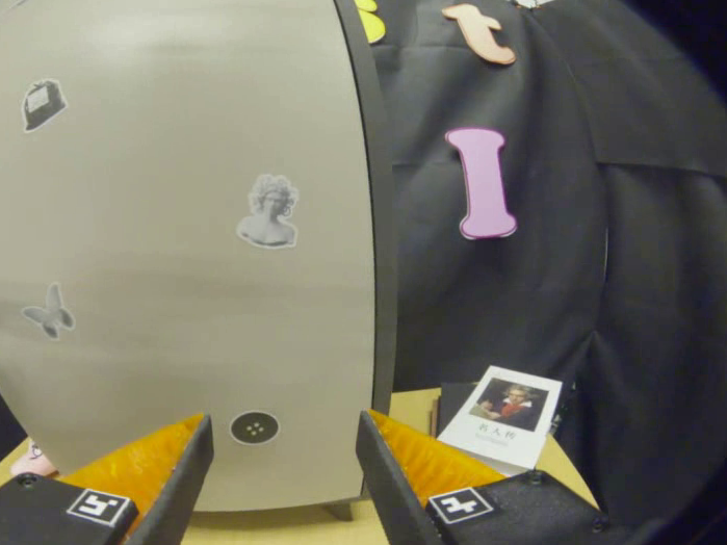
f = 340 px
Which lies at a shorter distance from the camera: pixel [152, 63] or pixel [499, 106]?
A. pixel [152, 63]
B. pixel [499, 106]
A.
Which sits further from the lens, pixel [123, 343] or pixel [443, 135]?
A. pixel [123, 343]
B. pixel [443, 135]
B.
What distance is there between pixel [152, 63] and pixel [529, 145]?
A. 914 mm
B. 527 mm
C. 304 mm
A.
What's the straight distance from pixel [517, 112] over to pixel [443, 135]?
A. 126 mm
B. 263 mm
B.
